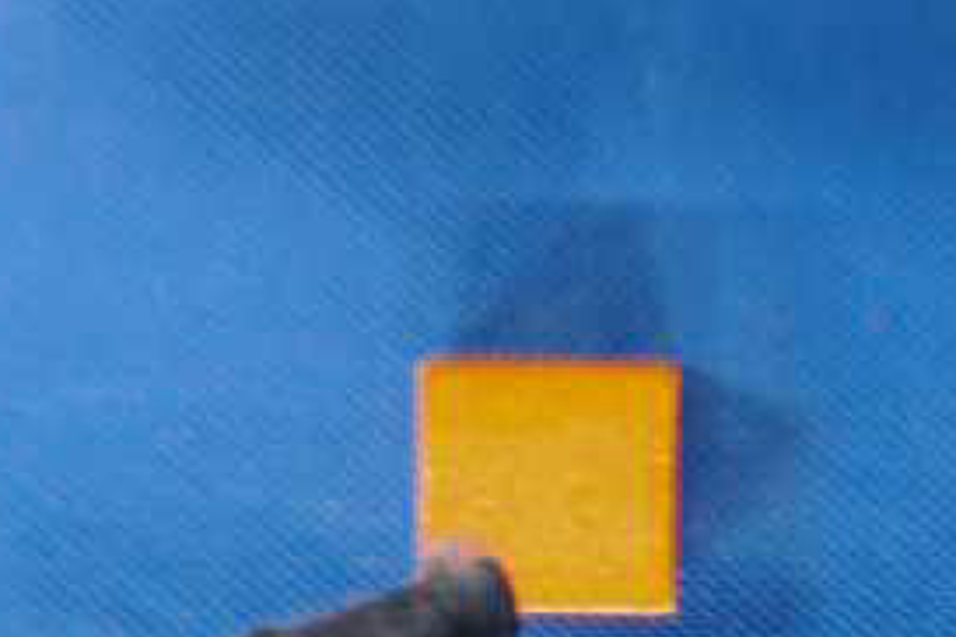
Estimate how far from the lens the block @ [551, 456] is. Measure in cm. 22 centimetres
